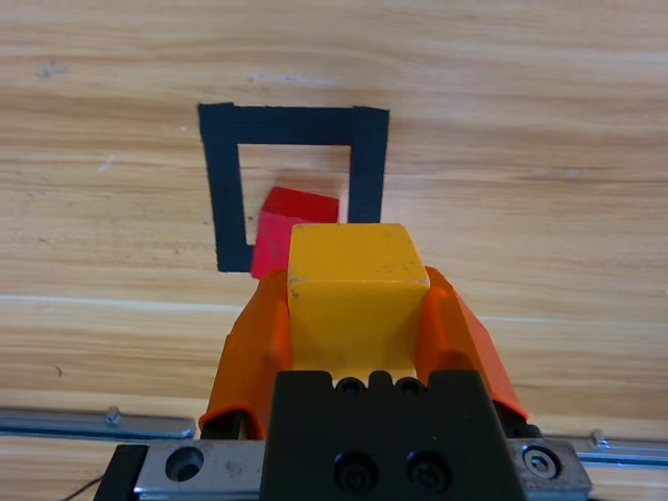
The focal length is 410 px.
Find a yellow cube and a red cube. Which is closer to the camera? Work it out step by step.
Yellow cube: at (358, 281), depth ≈ 12.0 cm
Red cube: at (288, 208), depth ≈ 21.7 cm
Comparison: 12.0 < 21.7
Answer: yellow cube
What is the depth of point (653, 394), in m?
0.301
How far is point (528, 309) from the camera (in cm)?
27.0
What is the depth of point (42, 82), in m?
0.216
